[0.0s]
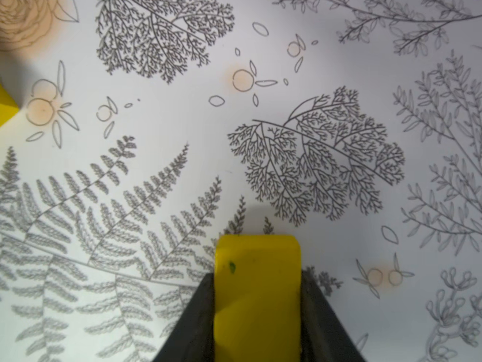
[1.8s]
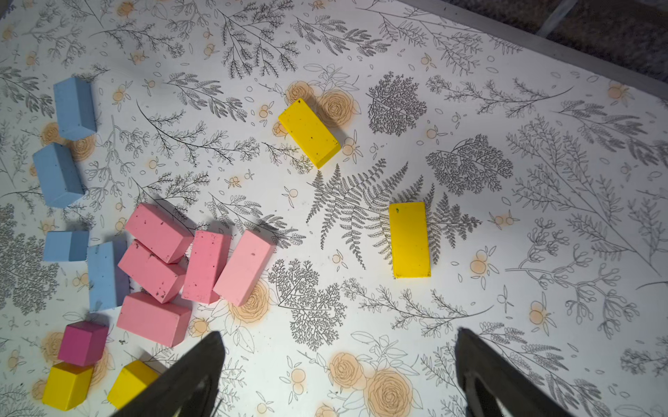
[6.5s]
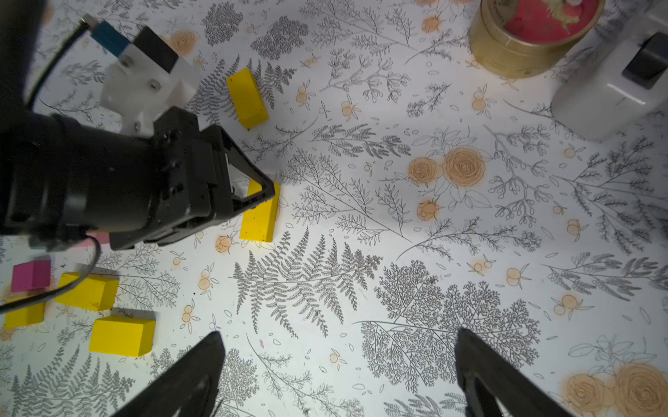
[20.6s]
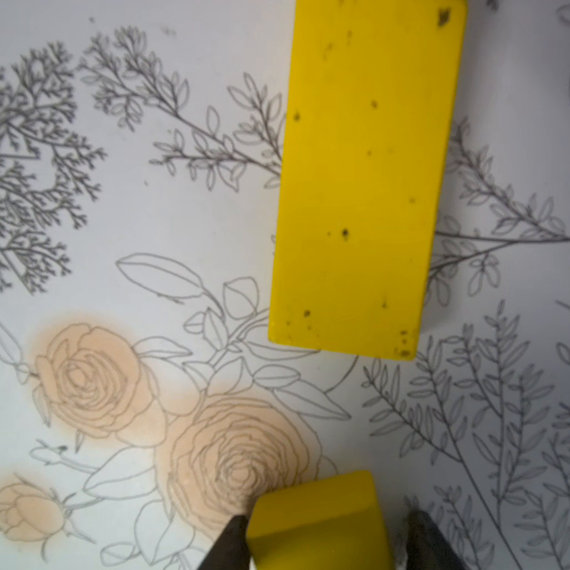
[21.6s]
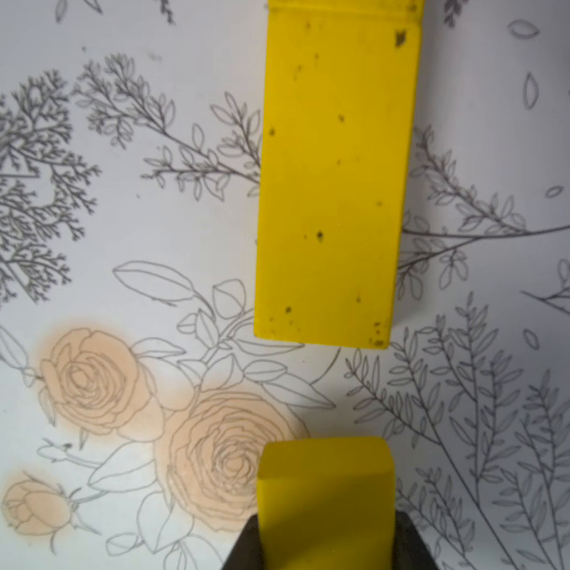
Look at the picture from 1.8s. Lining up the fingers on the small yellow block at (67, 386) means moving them 250 mm to the left and 144 mm down.
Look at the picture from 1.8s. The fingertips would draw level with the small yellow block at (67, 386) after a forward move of 61 mm.
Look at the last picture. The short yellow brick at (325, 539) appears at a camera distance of 82 mm.
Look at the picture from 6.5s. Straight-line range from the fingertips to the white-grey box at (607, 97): 279 mm.
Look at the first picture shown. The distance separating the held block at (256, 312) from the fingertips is 17 mm.
